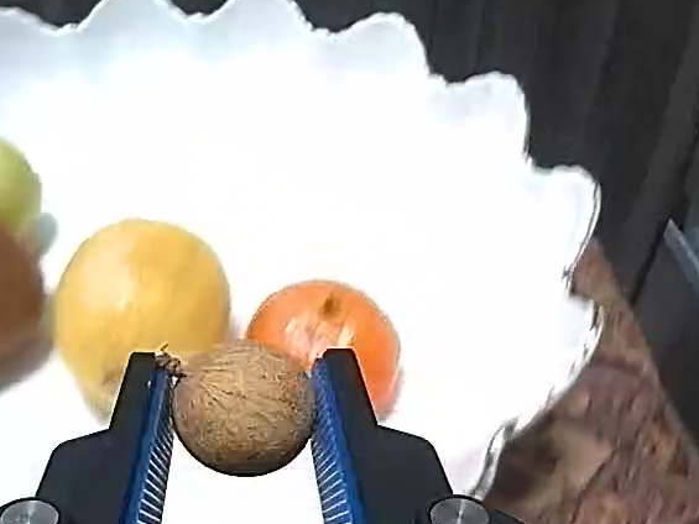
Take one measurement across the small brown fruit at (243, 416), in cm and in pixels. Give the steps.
Physical span ≈ 2.0 cm
Endpoints: (243, 341), (243, 475)
Apparent span = 475 − 341 = 134 px
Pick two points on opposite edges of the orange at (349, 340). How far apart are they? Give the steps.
Physical span ≈ 4.3 cm
Endpoints: (270, 295), (397, 368)
Apparent span = √((397 − 270)² + (368 − 295)²) = 146 px
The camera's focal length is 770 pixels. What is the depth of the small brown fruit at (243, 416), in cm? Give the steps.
Depth = focal length × physical span ÷ apparent span = 770 × 2.0 ÷ 134 = 11.5 cm
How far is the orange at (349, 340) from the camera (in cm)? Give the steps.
Depth = focal length × physical span ÷ apparent span = 770 × 4.3 ÷ 146 = 22.7 cm
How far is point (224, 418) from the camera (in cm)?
10.7
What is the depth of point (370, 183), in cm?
29.8
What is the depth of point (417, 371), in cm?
23.5
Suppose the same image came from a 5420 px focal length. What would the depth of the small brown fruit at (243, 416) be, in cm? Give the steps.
Depth = focal length × physical span ÷ apparent span = 5420 × 2.0 ÷ 134 = 80.9 cm
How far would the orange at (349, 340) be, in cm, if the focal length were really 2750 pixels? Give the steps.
Depth = focal length × physical span ÷ apparent span = 2750 × 4.3 ÷ 146 = 81.0 cm
